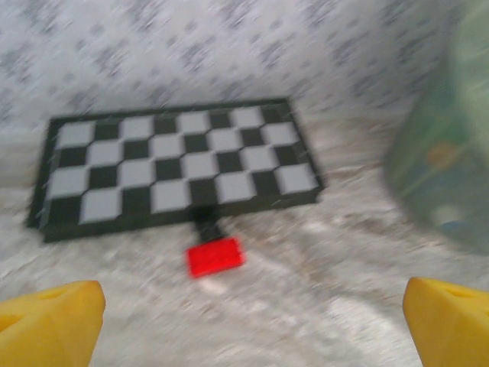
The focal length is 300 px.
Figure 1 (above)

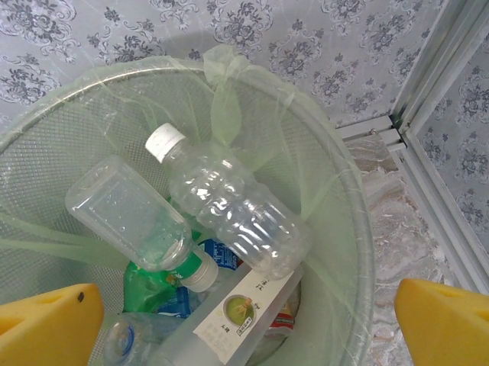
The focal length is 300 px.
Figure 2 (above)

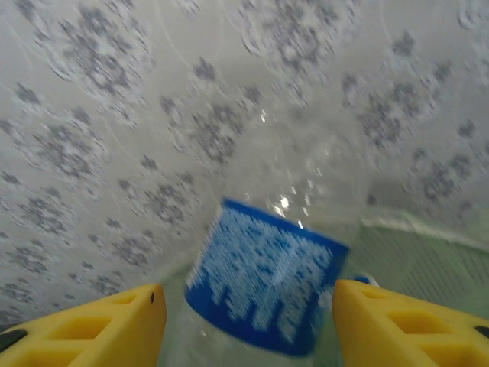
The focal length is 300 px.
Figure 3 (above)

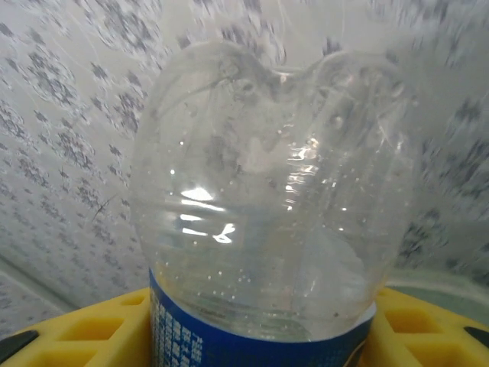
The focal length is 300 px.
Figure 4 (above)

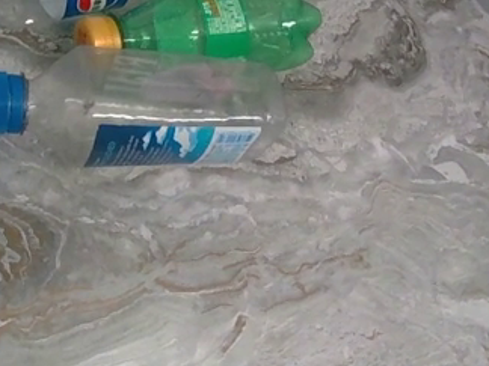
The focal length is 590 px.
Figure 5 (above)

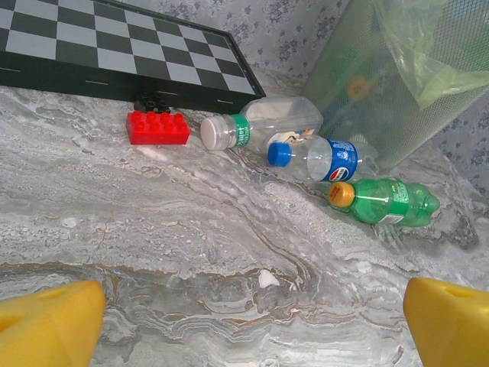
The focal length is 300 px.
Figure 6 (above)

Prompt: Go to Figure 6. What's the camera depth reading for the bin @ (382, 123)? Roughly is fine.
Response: 41 cm or so.

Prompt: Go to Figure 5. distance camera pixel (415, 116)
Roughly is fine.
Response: Looks like 48 cm.

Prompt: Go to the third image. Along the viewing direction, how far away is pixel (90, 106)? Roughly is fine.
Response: About 19 cm.

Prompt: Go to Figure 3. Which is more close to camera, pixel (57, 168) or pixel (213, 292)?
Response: I'd say pixel (213, 292).

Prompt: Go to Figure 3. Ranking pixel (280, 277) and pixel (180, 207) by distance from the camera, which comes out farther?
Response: Pixel (180, 207), by depth.

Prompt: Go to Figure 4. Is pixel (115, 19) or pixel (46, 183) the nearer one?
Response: The closer one is pixel (115, 19).

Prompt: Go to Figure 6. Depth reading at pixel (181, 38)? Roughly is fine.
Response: About 44 cm from the camera.

